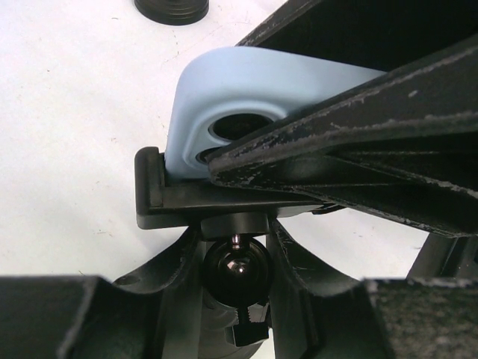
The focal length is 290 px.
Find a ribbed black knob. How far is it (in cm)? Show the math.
Position in the image: (176, 13)
Edge pixels: (140, 12), (207, 12)
Size in the image = 207 - 140 = 67 px
Actual size ~ 9.9 cm
Depth = focal length * actual size / size in the image = 290 * 9.9 / 67 = 42.9 cm
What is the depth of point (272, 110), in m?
0.072
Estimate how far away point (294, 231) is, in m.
0.316
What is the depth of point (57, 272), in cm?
26.0
